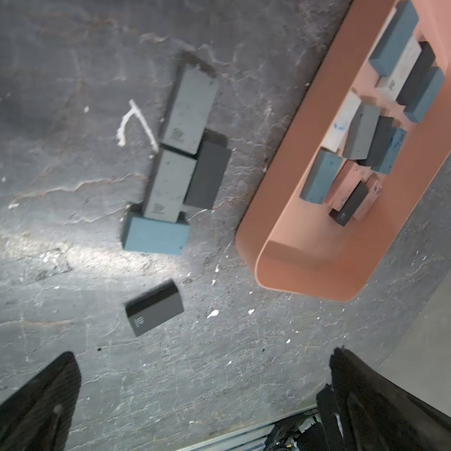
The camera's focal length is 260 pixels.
Question: If you slide a card upward over the picture from the bottom, which of the dark grey eraser at [156, 306] or the blue eraser at [431, 84] disappears later?
Answer: The blue eraser

Question: If the column index for the dark grey eraser at [156, 306] were accidentally copied from the blue eraser at [431, 84], would it be too large or too small, with columns numbered left to right?
Answer: Too large

Question: To help someone find the dark block at [342, 216], should I tell them to look left of the dark grey eraser at [156, 306] in the image?
Answer: No

Question: To put the dark block at [342, 216] at the image centre by sliding the object itself, should it move right or left?
Answer: Left

Question: If the camera pans right, will the blue eraser at [431, 84] drift toward the middle of the frame?
Answer: Yes

